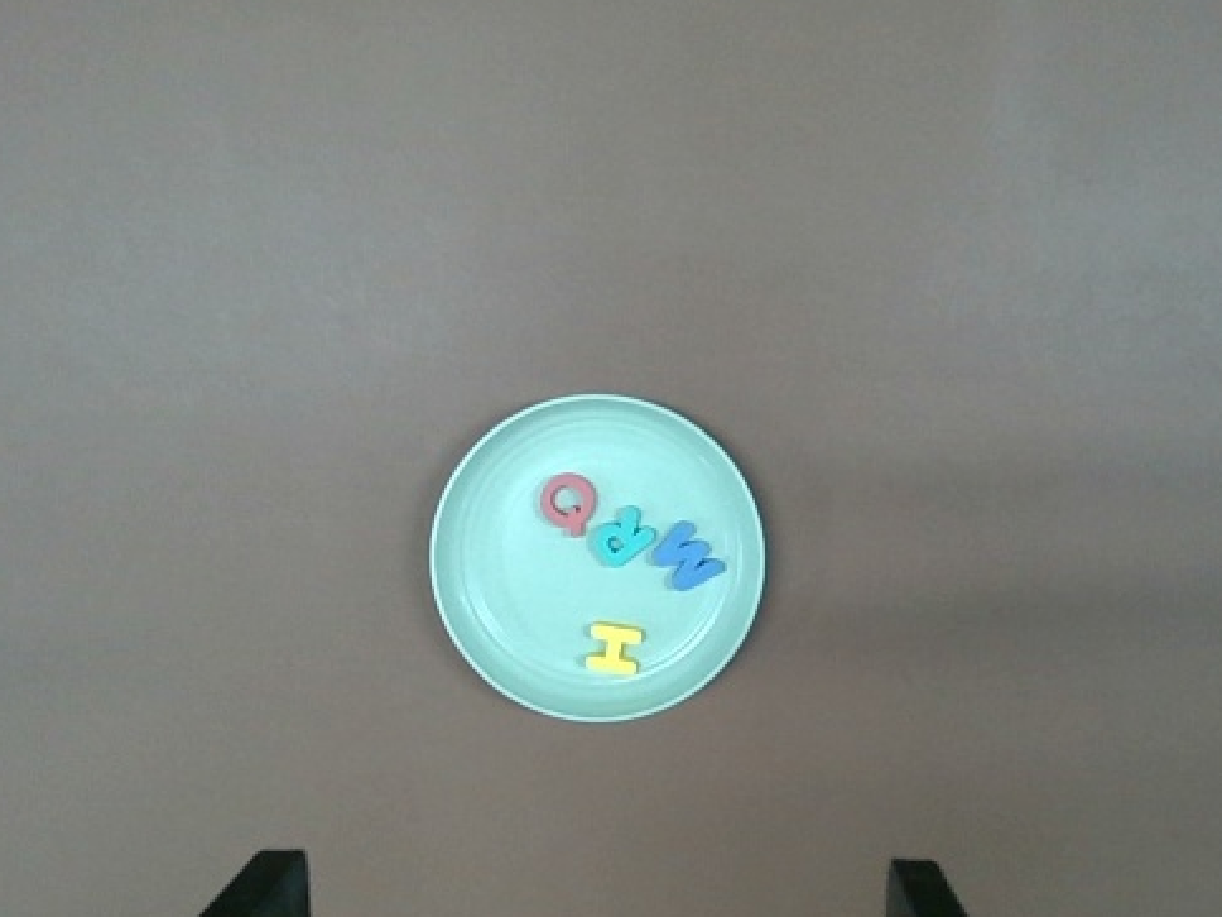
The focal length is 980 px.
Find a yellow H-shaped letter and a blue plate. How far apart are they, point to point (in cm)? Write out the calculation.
Yellow H-shaped letter: pixel (617, 635), depth ≈ 61.0 cm
Blue plate: pixel (667, 572), depth ≈ 60.8 cm
Difference across the image ≈ 5.0 cm
Depth difference = 61.0 − 60.8 = 0.2 cm
Total distance = √(difference across the image² + depth difference²) = √(5.0² + 0.2²) = 5.0 cm
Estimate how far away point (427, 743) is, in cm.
62.6
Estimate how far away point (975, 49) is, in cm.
57.1
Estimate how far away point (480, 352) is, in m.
0.587
